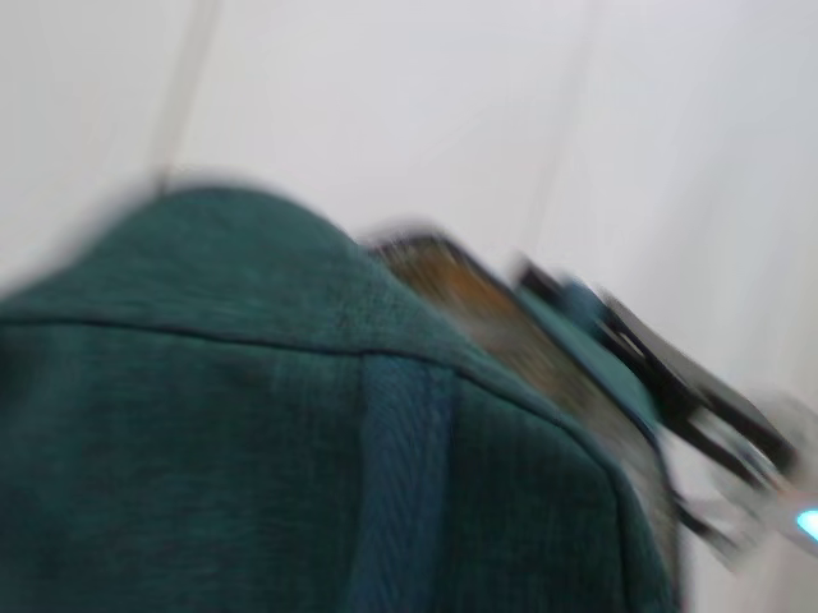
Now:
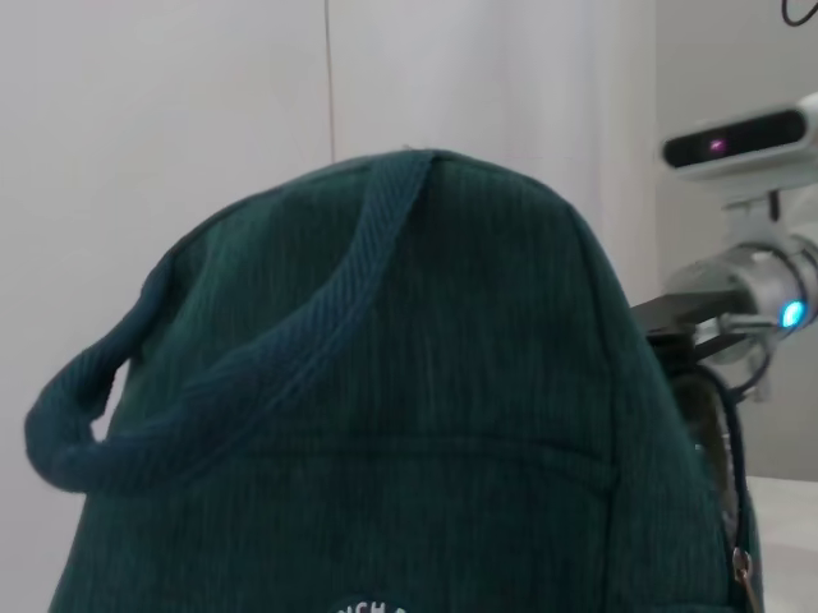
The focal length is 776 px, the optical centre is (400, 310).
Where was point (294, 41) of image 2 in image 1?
[526, 204]
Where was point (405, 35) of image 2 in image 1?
[621, 224]
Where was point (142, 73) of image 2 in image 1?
[402, 197]
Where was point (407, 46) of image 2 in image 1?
[619, 234]
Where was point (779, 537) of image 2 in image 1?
out of view
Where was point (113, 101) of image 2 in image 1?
[373, 213]
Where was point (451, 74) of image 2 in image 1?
[651, 269]
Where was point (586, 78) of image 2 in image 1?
[778, 309]
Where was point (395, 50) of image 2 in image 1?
[608, 234]
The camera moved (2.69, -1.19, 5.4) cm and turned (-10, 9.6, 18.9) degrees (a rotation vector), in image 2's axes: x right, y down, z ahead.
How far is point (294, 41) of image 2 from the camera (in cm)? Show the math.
Match in image 1: (526, 204)
Lens distortion: small
Without the rotation = (526, 204) rotated by (10, -9.6, -18.9) degrees = (334, 50)
Shift in x = 334 − 294 = 40 px
Pixels from centre = 334 − 400 = -66 px
Depth = (focal length × move right − pixels from centre × move ahead) ÷ shift = (776 × 2.69 − (-66) × 5.4) ÷ 40 = (2087.44 − (-356.4)) ÷ 40 = 2443.84 ÷ 40 = 61.1 cm
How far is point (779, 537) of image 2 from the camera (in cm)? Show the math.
Match in image 1: out of view, so can't triangulate
Depth ≈ 57.2 cm
